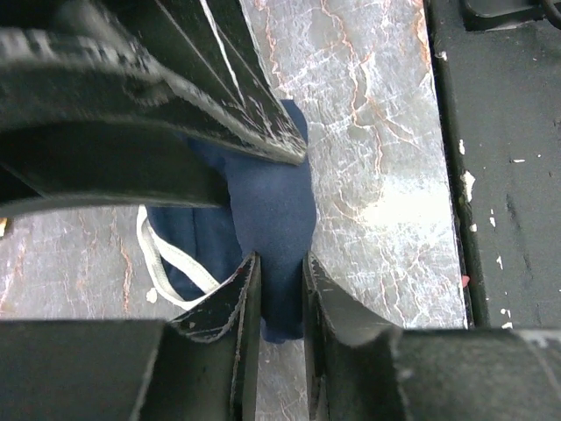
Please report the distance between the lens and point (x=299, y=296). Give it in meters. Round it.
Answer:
0.14 m
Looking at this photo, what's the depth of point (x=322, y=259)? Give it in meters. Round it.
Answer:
0.16 m
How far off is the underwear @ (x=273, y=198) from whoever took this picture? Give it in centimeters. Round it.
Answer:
13 cm
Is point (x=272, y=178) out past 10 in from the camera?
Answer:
no
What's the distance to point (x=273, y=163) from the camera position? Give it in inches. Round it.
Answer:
5 in
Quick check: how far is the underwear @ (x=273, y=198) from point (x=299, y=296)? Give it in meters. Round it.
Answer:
0.04 m
